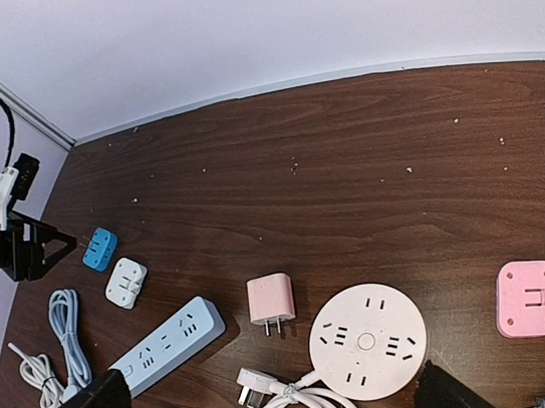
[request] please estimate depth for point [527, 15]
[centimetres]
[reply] 30.0 centimetres
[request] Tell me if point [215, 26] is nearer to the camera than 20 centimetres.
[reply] No
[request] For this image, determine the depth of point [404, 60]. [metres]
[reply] 0.420 metres
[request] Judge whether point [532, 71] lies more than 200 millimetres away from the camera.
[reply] Yes
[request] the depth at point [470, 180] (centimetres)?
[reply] 30.8 centimetres
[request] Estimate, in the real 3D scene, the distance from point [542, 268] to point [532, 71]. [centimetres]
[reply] 26.4 centimetres
